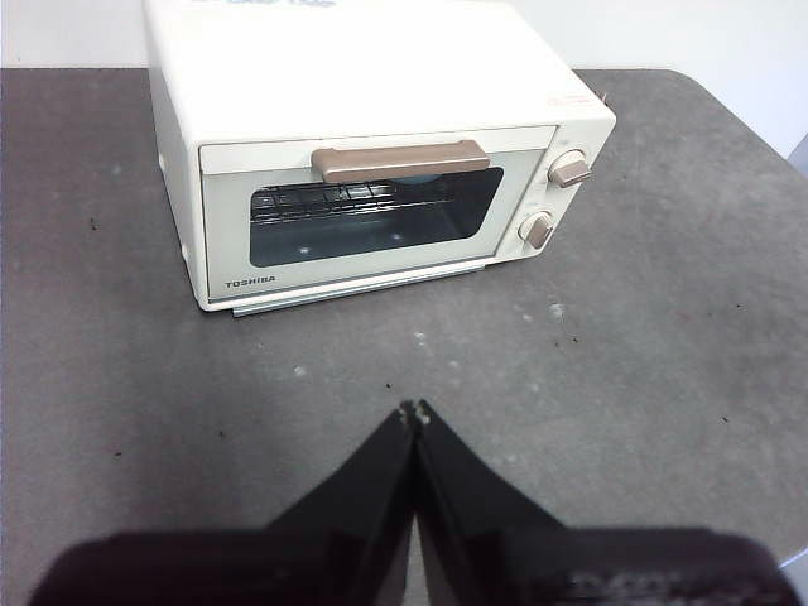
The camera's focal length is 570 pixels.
From the hand's current position, the oven is to the left.
The estimated depth of the oven from the camera is 41.7 centimeters.
In the end effector frame, the vertical misalignment between the approach axis and the oven is 2.8 centimeters up.
